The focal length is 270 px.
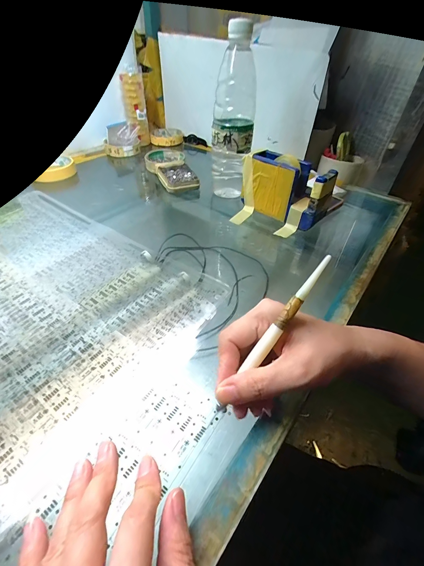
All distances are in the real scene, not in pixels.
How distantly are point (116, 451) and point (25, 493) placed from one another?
0.186 ft

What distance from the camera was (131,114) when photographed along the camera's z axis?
2.110 feet

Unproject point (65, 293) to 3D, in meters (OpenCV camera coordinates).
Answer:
(-0.162, 0.012, 0.298)

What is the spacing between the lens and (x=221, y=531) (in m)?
0.162

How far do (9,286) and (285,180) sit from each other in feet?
1.223

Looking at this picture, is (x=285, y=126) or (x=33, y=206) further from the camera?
(x=285, y=126)

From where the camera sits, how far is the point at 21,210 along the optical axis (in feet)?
1.408

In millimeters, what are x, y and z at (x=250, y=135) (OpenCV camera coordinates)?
(60, -230, 421)

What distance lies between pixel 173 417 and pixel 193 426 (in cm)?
1.7

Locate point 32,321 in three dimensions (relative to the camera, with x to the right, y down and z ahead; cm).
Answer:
(-17.8, 3.8, 26.8)

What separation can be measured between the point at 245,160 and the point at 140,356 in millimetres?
325

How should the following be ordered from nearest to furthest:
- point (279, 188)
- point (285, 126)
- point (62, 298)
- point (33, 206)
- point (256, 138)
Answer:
point (62, 298) → point (279, 188) → point (33, 206) → point (285, 126) → point (256, 138)

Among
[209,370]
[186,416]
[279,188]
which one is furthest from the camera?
[279,188]

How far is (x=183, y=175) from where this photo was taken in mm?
530

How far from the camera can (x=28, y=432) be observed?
19.5 centimetres

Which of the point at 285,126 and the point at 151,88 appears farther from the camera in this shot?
the point at 151,88

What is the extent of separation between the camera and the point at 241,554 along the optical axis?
0.303 meters

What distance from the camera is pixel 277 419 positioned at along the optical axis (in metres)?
0.209

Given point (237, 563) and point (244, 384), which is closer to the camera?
point (244, 384)

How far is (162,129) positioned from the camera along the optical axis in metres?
0.764

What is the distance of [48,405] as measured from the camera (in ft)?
0.684

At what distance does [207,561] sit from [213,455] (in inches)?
2.03

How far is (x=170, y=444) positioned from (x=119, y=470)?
0.118 ft
